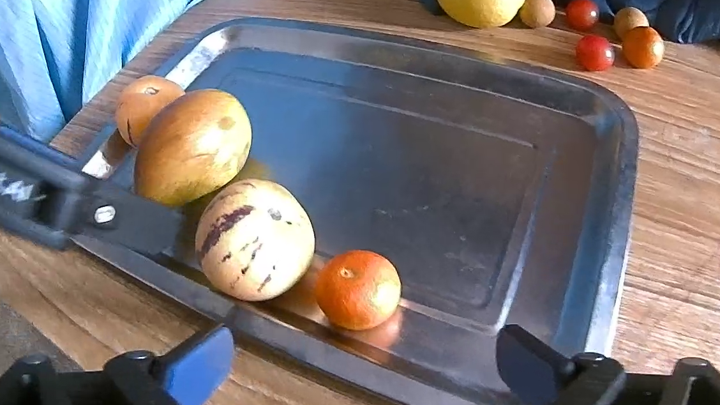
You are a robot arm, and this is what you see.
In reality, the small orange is 1.3 in wide.
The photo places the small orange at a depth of 7.0 in.
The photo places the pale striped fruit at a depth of 7.0 in.
